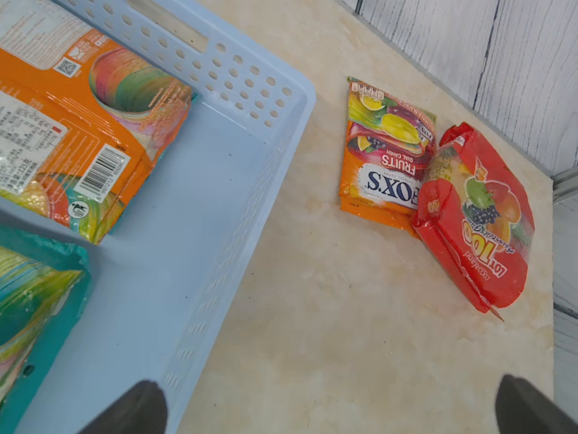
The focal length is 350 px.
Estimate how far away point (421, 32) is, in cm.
48.5
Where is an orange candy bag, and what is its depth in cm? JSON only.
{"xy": [390, 130], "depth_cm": 39.1}
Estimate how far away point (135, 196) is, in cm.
27.0
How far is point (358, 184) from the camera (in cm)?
35.2
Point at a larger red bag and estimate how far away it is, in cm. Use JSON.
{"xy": [473, 223], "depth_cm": 35.0}
